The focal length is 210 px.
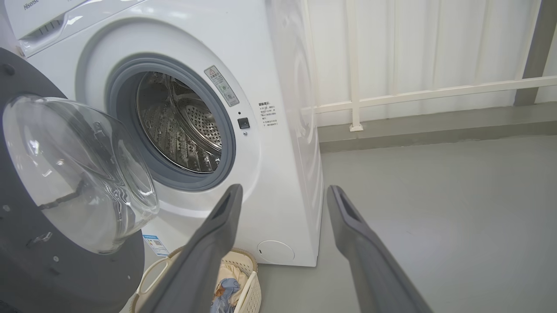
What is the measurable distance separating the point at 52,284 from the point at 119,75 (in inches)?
16.61

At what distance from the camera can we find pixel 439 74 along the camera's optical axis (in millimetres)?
1090

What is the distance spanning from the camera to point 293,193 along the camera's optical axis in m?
0.493

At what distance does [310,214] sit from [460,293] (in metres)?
0.408

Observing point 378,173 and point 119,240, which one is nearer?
point 119,240

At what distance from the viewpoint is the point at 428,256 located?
23.59 inches

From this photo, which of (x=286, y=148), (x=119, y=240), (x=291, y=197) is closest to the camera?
(x=119, y=240)

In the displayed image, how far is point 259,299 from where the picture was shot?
0.563 m

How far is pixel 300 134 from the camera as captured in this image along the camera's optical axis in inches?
19.83

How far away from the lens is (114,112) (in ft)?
1.679

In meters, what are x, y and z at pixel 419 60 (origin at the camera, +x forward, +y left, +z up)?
(1.087, -0.736, 0.586)

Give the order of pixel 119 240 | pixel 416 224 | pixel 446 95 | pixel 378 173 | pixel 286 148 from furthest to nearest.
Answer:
pixel 446 95 > pixel 378 173 > pixel 416 224 > pixel 286 148 > pixel 119 240

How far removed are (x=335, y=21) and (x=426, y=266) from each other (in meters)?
1.161

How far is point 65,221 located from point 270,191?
0.350m

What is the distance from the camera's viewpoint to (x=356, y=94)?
1206 millimetres

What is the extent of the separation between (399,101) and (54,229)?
142.5 centimetres

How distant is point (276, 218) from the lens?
54.7 cm

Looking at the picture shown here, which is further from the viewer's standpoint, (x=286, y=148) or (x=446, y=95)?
(x=446, y=95)

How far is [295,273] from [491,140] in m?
1.162

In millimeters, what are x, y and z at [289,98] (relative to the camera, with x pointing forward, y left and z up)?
(417, -22, 147)

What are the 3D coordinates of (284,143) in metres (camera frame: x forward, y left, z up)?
(0.431, -0.014, 0.060)

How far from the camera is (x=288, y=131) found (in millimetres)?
418

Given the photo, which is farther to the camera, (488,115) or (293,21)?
(488,115)
